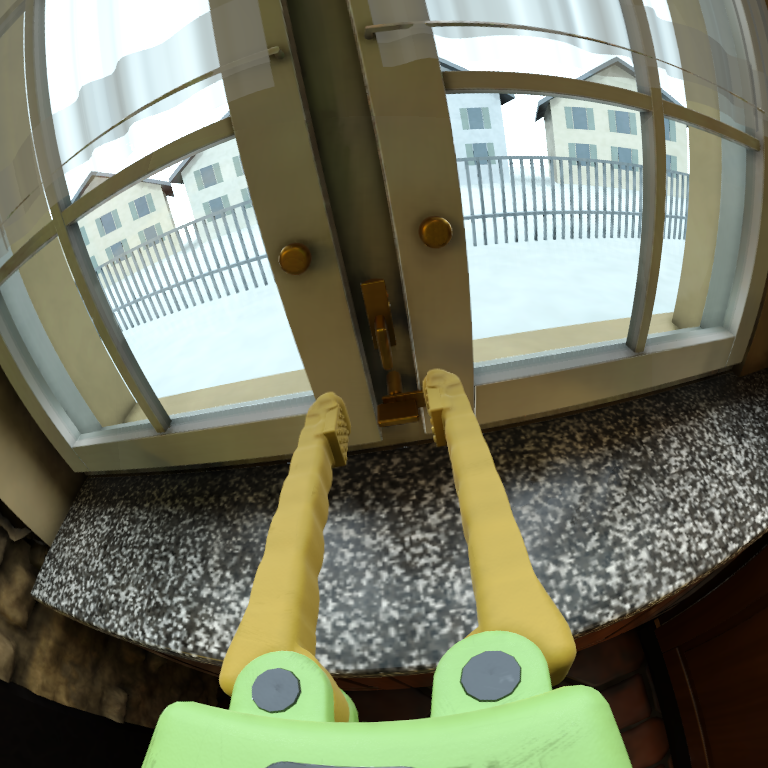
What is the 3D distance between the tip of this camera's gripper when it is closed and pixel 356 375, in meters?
0.128

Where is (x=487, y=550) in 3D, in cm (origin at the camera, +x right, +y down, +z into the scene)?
(2.2, 3.5, 6.4)

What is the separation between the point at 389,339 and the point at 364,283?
0.050 metres

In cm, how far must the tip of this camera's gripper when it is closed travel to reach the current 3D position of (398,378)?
15.5

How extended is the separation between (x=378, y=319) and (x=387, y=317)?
12 mm

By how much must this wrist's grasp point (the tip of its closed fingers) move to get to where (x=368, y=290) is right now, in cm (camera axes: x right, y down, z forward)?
(-1.2, -7.9, 6.9)

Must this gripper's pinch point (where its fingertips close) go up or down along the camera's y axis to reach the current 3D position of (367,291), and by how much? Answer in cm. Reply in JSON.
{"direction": "up", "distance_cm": 7.8}

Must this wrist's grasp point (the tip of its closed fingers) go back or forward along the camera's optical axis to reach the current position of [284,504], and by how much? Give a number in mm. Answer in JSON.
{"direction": "back", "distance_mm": 75}

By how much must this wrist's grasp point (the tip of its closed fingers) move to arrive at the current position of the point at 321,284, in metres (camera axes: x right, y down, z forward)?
(-0.048, -0.086, 0.075)

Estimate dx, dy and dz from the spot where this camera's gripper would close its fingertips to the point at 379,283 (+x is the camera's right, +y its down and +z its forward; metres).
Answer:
(-0.004, -0.084, 0.066)

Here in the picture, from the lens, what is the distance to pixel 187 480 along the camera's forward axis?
0.403 meters

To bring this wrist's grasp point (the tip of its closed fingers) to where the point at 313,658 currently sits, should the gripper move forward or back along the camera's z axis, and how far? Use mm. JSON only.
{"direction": "back", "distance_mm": 124}

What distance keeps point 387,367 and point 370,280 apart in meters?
0.065

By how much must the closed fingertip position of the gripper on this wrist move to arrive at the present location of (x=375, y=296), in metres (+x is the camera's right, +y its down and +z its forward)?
(-0.007, -0.075, 0.072)

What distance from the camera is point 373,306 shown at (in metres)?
0.249

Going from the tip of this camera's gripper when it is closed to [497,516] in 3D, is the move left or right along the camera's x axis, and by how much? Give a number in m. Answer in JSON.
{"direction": "right", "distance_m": 0.026}

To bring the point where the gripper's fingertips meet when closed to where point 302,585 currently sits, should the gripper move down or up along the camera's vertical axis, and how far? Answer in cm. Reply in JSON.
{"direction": "down", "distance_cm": 3.5}

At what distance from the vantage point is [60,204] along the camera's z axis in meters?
0.181

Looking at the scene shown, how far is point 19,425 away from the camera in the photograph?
30.6cm

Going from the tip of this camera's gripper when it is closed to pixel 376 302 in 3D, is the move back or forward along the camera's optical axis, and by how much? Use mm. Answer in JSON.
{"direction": "forward", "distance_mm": 75}
